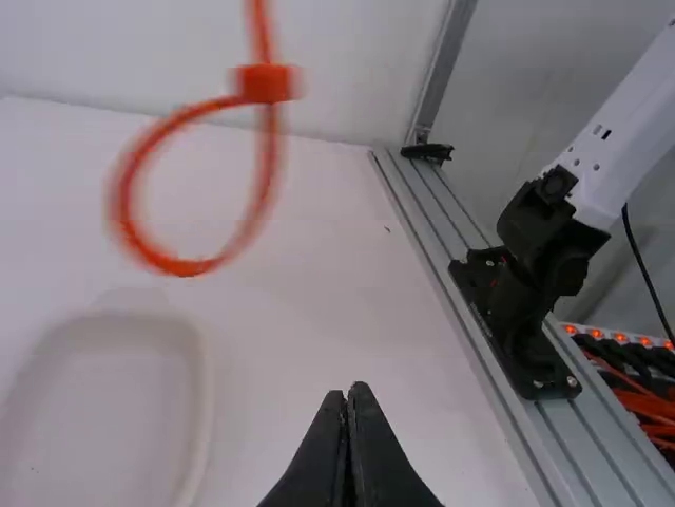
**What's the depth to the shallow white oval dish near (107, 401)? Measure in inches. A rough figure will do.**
13 inches.

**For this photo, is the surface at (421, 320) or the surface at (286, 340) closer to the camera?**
The surface at (286, 340).

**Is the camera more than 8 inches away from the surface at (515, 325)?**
Yep.

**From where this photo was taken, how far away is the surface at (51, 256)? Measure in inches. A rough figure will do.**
17 inches.

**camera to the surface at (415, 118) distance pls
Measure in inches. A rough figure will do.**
33 inches.

